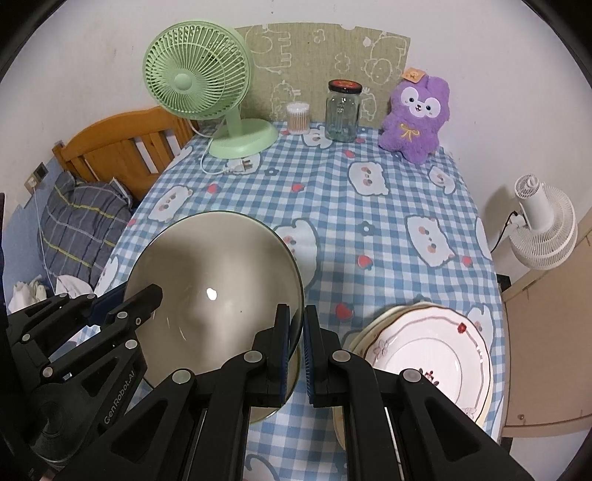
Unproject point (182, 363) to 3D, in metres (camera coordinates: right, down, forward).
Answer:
(-0.083, 0.081, 0.140)

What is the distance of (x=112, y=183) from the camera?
0.744 metres

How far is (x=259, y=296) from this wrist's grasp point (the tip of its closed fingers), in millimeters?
44

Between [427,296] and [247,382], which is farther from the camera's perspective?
[427,296]

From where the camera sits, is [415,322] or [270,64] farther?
[270,64]

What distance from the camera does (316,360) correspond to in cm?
7.8

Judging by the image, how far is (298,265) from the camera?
316 mm

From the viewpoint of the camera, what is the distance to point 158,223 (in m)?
0.370

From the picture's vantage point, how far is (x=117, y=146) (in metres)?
0.606

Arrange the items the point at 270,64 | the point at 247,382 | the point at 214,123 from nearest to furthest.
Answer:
the point at 247,382, the point at 270,64, the point at 214,123

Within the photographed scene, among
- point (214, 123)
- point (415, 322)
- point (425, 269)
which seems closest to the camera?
point (415, 322)

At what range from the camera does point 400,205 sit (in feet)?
1.214

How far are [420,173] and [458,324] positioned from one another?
1.109ft

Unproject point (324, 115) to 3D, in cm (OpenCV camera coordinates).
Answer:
(7.8, -35.9, 50.9)

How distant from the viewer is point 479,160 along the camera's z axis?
47.3 centimetres

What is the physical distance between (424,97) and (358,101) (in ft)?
0.491

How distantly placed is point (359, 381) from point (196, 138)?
65.2cm

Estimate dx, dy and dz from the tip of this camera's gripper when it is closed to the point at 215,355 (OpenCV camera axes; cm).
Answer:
(-6.3, 4.2, 2.9)

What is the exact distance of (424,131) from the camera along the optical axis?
373 mm

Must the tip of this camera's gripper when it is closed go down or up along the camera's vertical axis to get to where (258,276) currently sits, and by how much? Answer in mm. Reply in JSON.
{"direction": "up", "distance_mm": 21}

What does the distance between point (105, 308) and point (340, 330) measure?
0.812 feet

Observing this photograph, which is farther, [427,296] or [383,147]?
[383,147]

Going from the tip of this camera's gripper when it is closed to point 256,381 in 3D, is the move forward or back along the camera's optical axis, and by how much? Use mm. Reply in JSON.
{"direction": "back", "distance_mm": 59}

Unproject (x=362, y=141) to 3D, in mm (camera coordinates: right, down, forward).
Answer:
(164, -272, 484)

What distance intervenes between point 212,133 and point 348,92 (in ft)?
1.222

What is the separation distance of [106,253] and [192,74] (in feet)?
2.473

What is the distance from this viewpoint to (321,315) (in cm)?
27.8
